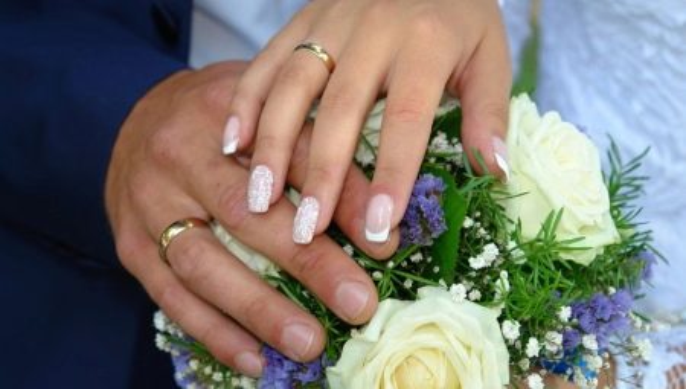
Looking through the camera, the gold wedding ring at column 176, row 232 is about 56.3 centimetres away.
The depth at the surface at column 639, row 31 is 64.8 centimetres.
Relative to the camera, the white rose at column 557, row 180 sits at a depth of 51.7 centimetres.
Looking at the surface at column 659, row 5 and the surface at column 232, row 45, the one further back is the surface at column 232, row 45.
The distance from the camera to the surface at column 573, row 269 comes out to 52.6 centimetres.
